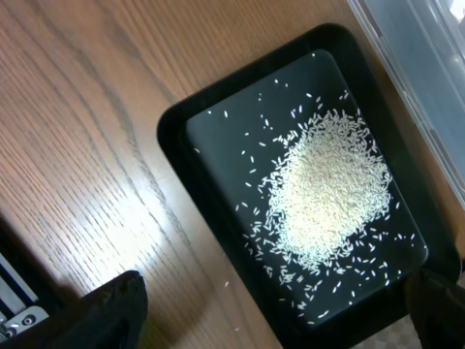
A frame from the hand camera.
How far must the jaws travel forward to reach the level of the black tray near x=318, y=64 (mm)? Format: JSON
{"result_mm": 243}
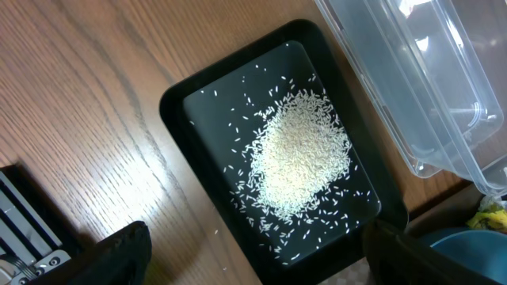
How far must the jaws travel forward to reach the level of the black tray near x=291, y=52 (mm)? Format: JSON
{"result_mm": 243}
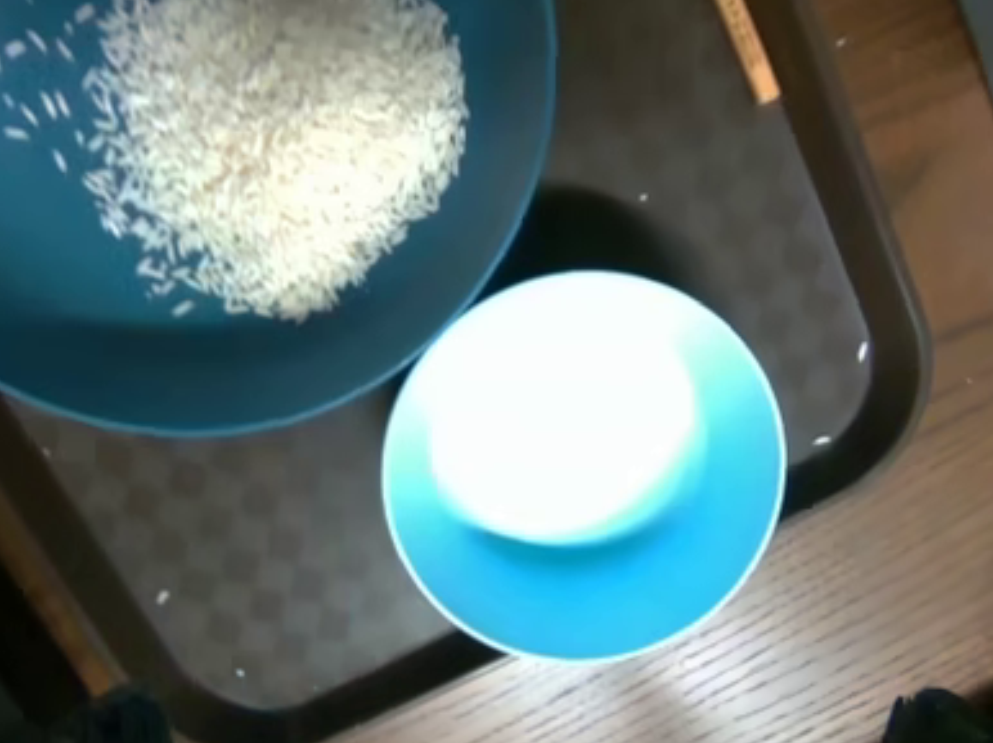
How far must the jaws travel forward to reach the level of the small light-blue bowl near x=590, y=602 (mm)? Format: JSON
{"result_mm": 156}
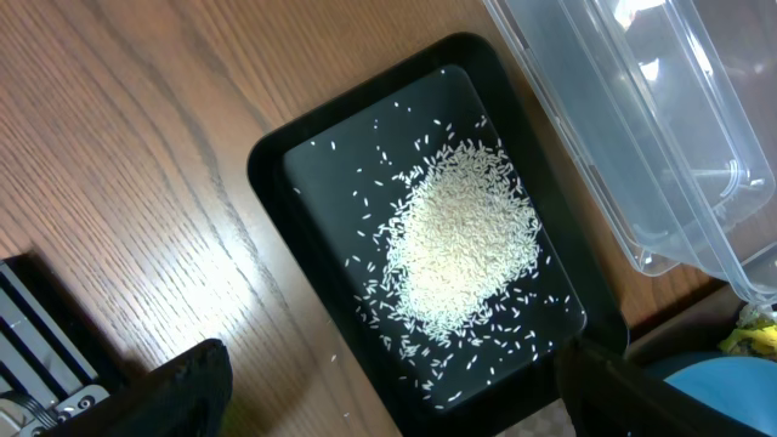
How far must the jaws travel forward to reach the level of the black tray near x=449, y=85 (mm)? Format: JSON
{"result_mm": 243}
